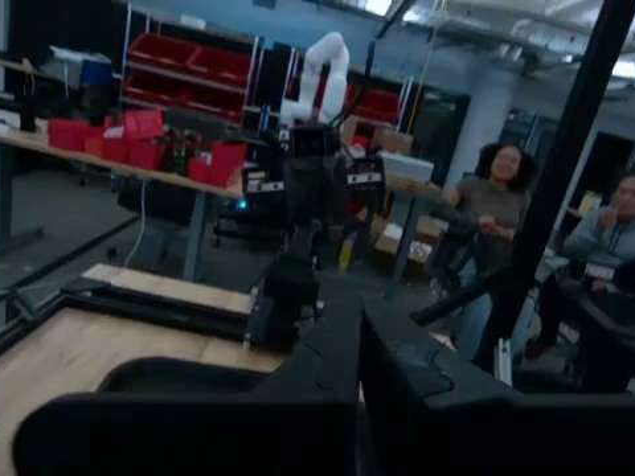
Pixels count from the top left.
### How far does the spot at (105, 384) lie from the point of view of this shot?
53.9 cm

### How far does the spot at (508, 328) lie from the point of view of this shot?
72.9 cm

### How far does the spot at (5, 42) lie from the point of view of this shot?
439.2 cm

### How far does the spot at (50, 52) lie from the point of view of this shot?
420.6 cm

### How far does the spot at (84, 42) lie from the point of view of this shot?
442.7 cm

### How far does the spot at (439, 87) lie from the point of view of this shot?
471.7 cm

